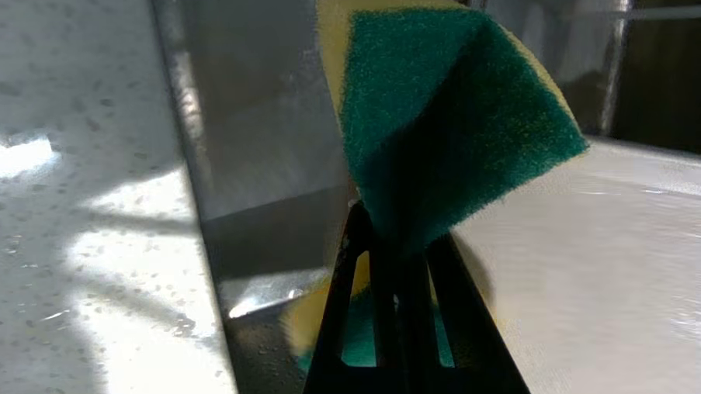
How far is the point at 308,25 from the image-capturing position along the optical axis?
0.435m

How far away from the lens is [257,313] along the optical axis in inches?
17.72

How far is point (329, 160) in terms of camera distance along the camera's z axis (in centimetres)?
46.8

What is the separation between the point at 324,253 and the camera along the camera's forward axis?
1.570 ft
